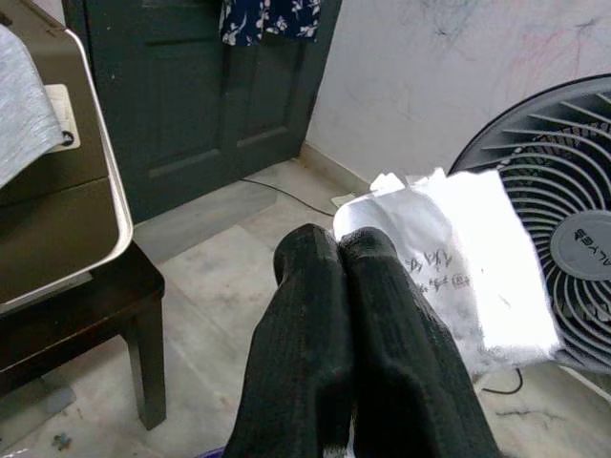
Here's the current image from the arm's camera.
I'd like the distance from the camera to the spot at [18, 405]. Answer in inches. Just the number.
28.3

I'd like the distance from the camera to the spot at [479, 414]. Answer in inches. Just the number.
2.4

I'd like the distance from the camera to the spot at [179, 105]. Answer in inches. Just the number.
37.9

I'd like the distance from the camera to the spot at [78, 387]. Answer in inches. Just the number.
30.2

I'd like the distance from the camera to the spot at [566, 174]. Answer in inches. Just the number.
12.3

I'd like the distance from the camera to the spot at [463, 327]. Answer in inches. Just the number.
4.4

